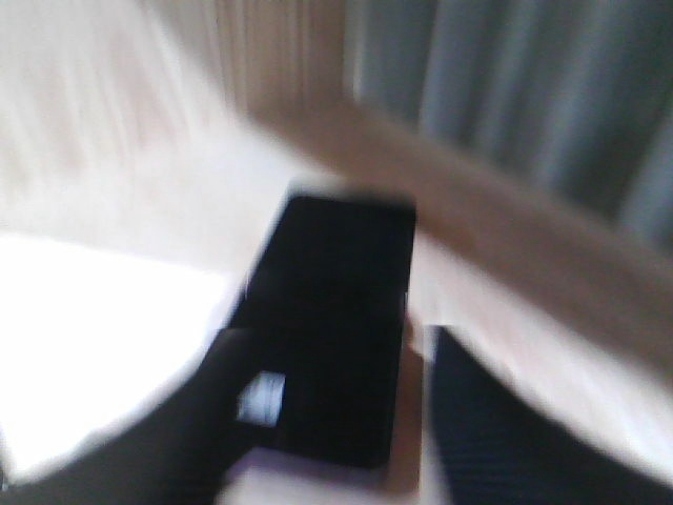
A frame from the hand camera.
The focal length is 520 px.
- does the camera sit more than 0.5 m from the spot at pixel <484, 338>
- nope
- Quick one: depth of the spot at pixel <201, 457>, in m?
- 0.071 m
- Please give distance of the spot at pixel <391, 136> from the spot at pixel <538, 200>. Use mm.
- 120 mm
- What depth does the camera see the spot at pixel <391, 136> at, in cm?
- 39.8 cm
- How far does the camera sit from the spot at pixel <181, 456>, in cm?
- 6.9 cm
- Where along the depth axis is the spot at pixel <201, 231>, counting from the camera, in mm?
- 298 mm
